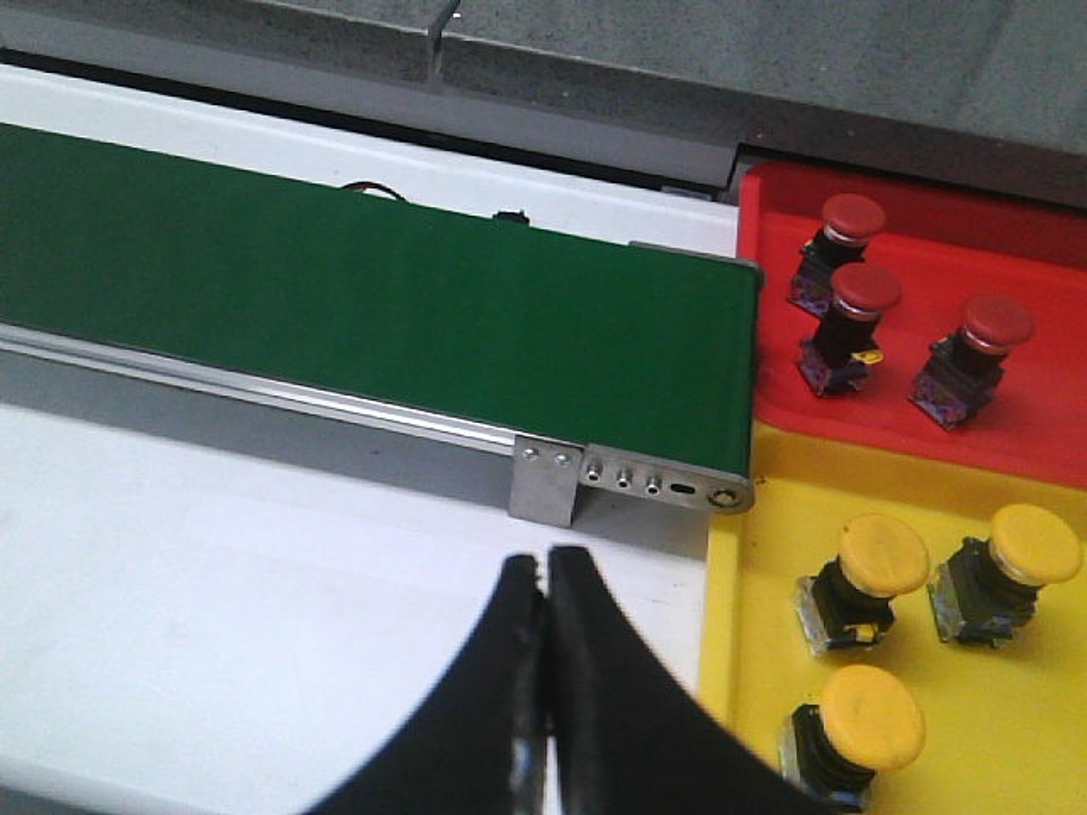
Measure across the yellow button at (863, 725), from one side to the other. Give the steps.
True span: about 3.5 cm
Edges: (838, 751), (903, 686)
Apparent span = sqrt((903 - 838)^2 + (751 - 686)^2) = 92 px
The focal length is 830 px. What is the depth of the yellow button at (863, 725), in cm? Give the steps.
Depth = focal length * true span / apparent span = 830 * 3.5 / 92 = 31.6 cm
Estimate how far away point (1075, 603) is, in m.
0.430
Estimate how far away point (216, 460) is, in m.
0.451
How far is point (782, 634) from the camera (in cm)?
40.7
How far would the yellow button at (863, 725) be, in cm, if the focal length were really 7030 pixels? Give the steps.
Depth = focal length * true span / apparent span = 7030 * 3.5 / 92 = 267.4 cm
